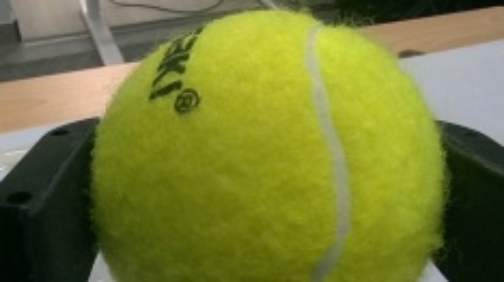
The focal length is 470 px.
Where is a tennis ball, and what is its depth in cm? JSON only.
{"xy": [268, 158], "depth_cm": 7.4}
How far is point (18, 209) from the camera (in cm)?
7.3
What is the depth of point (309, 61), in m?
0.078
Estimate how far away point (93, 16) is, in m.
1.731
